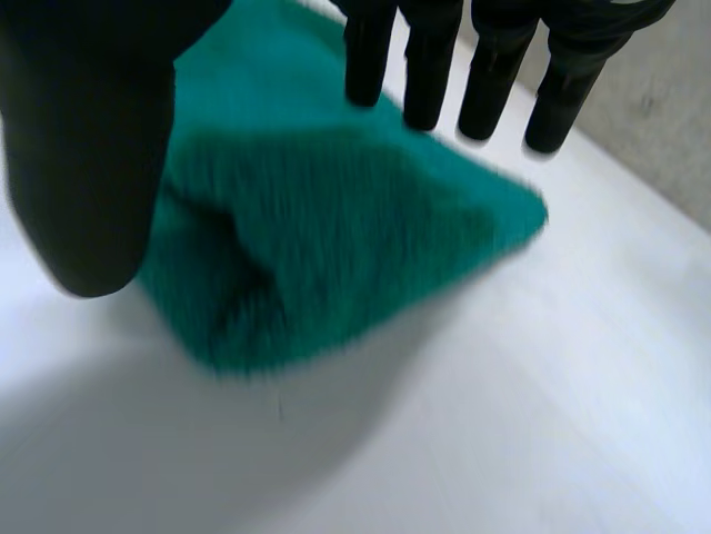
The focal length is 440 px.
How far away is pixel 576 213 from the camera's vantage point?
0.354 meters

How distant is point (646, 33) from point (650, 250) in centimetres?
34.4

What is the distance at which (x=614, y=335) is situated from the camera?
0.243 m

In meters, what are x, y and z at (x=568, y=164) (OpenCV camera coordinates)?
(0.228, -0.104, 0.458)

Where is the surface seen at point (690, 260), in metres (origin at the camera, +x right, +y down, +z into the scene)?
(0.328, -0.002, 0.420)

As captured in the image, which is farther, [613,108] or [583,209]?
[613,108]

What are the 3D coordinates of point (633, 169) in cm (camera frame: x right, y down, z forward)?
(38.7, -12.9, 59.6)

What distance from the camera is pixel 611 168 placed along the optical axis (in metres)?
0.549

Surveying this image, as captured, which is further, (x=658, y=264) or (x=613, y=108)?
(x=613, y=108)

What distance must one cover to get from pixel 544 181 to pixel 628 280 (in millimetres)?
110

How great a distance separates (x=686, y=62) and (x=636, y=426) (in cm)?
54.5

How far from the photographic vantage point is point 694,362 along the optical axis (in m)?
0.266

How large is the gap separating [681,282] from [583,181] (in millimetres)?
129

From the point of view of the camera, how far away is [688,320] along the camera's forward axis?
308mm

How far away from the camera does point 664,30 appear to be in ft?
1.756

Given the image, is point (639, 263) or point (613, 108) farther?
point (613, 108)

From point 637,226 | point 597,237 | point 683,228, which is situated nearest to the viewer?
point 597,237

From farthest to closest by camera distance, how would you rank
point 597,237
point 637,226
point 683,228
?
point 683,228 → point 637,226 → point 597,237

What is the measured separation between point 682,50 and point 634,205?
22.9 centimetres

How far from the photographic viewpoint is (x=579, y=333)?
0.226 metres

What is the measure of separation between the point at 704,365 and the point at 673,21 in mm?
474

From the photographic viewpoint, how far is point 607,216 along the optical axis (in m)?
0.387

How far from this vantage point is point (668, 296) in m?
0.323
